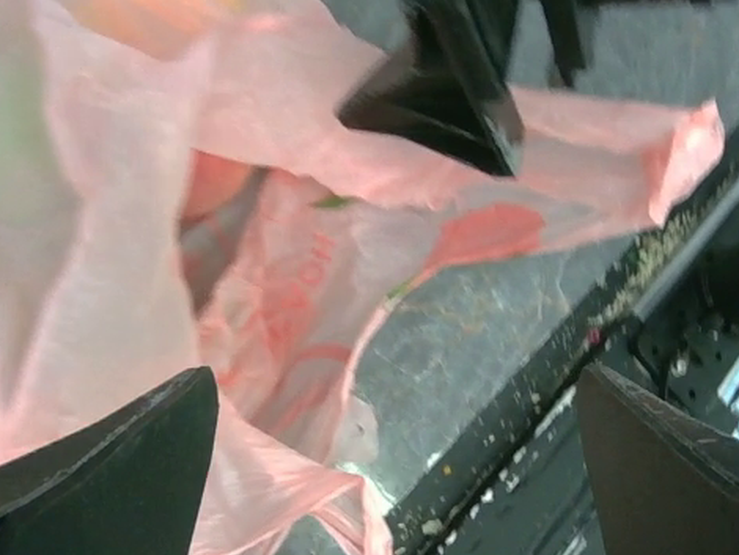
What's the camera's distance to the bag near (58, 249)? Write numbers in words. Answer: Two hundred forty-five millimetres.
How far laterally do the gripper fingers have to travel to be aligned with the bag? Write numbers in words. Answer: Left by one hundred twenty-three millimetres.
